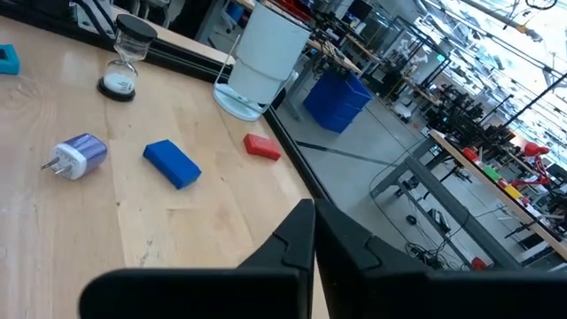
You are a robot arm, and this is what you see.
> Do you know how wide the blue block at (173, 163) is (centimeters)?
3.6 centimeters
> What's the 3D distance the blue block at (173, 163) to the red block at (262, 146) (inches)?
7.0 inches
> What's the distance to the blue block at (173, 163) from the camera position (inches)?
13.2 inches
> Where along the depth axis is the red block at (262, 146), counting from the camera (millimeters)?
483 millimeters
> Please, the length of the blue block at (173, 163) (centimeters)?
6.6 centimeters
